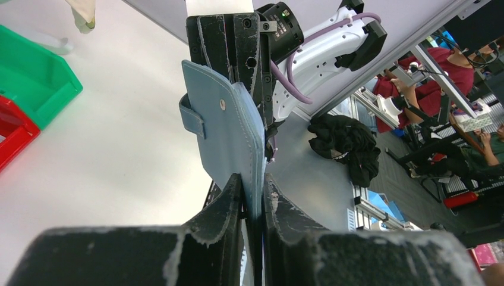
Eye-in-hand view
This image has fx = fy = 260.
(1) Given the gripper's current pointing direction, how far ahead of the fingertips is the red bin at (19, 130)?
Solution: 189 millimeters
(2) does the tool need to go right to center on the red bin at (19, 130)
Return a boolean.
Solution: false
